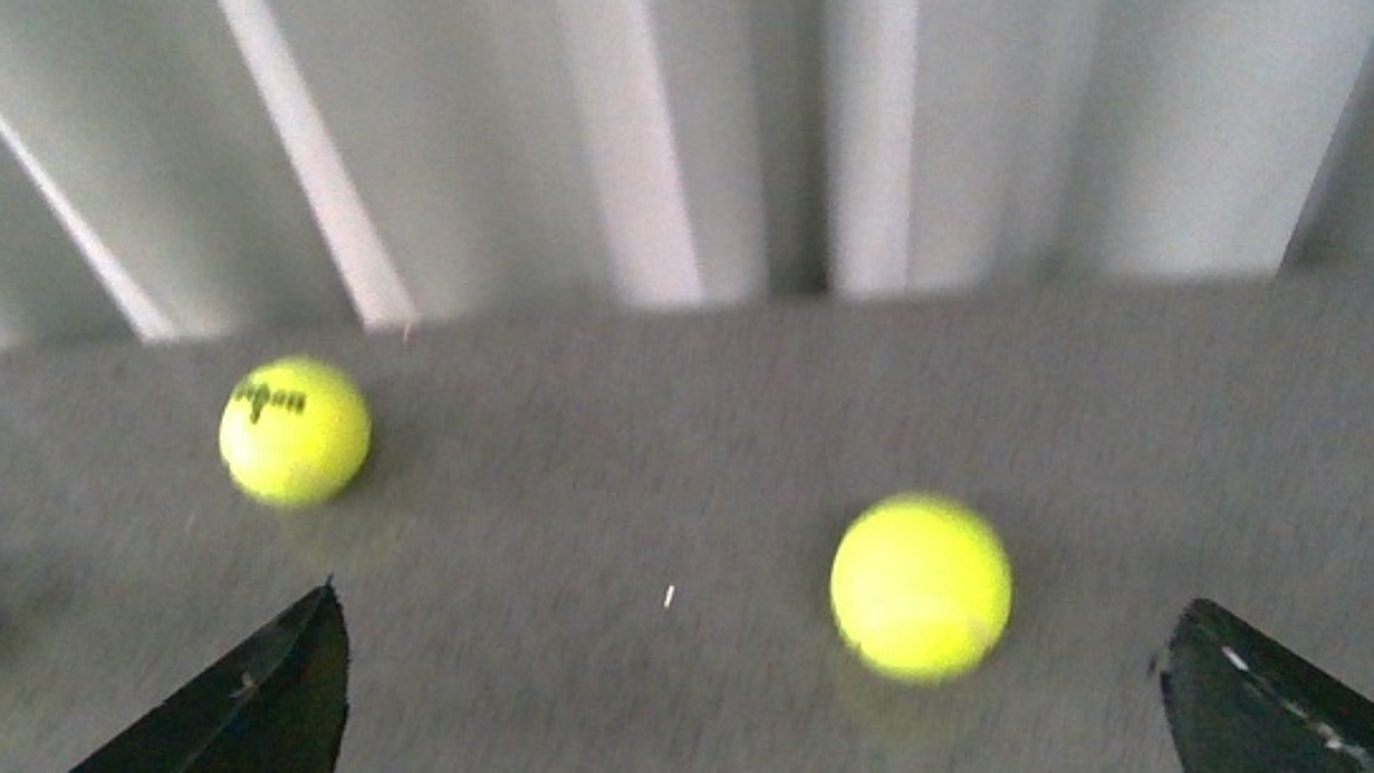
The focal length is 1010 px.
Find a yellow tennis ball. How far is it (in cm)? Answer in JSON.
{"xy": [923, 572], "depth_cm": 36.3}
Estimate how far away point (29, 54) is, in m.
0.471
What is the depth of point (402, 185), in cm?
52.3
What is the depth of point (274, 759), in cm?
8.4
